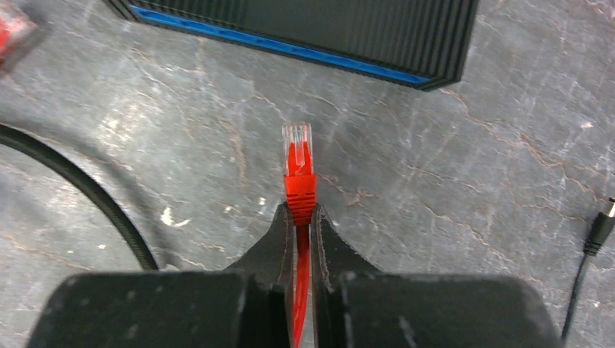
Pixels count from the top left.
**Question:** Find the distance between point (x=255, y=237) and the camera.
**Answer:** About 15.4 cm

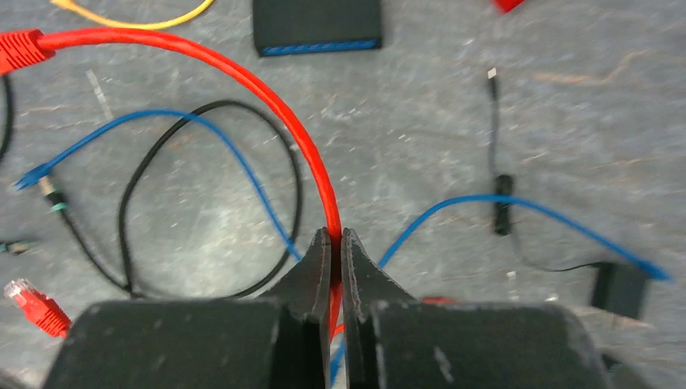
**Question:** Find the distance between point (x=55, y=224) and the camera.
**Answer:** About 38.5 cm

